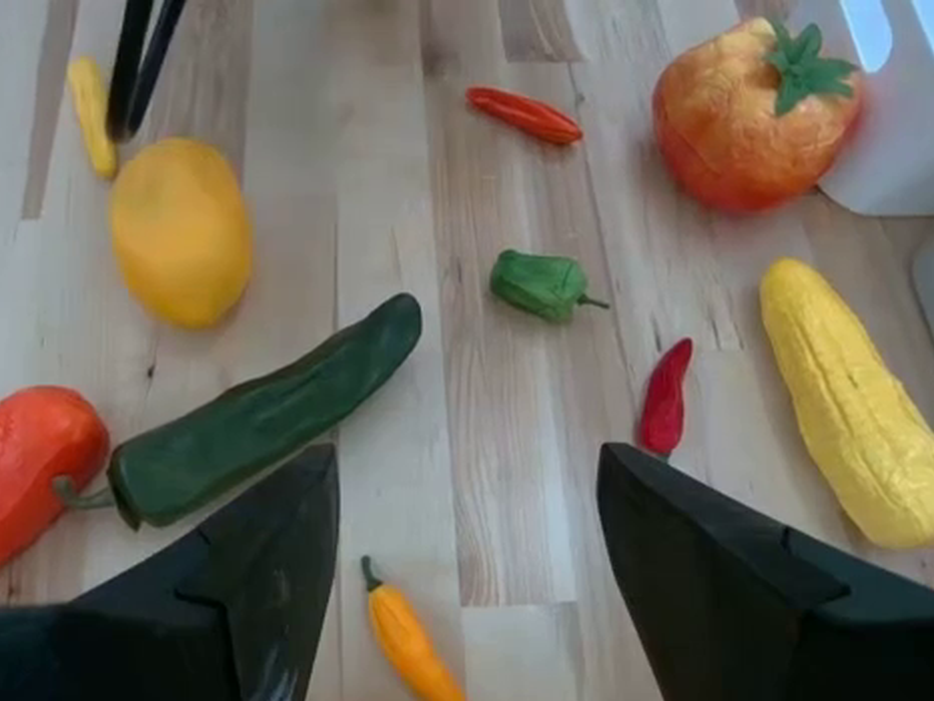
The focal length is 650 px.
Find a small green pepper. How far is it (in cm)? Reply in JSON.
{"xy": [536, 281], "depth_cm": 26.6}
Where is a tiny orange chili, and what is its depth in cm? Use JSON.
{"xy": [528, 113], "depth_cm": 31.1}
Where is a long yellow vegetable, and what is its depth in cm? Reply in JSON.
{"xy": [888, 463], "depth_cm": 22.8}
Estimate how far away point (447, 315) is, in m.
0.281
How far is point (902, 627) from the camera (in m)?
0.049
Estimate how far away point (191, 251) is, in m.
0.235
